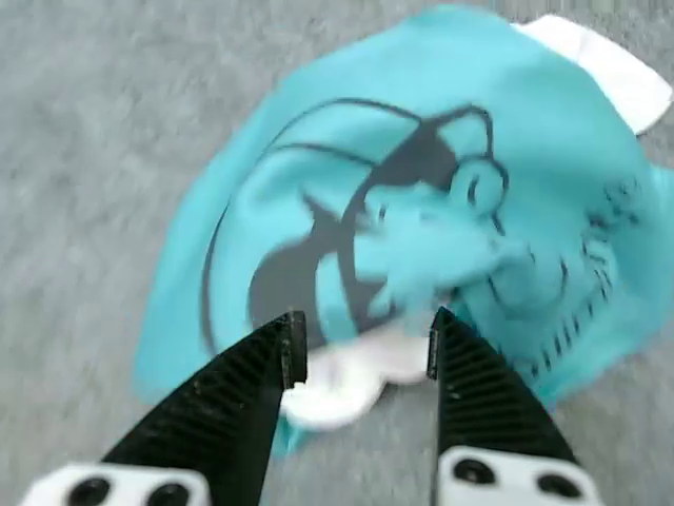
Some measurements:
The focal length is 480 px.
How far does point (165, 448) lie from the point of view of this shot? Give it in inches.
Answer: 3.3 in from the camera.
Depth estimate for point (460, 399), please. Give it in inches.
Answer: Depth: 3.7 in.
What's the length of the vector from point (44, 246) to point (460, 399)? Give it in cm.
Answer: Somewhere around 18.7 cm.
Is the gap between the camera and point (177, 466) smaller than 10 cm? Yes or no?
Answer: Yes
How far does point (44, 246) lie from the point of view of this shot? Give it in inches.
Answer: I'd say 8.1 in.
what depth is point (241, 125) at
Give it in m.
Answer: The camera is 0.214 m from point (241, 125).
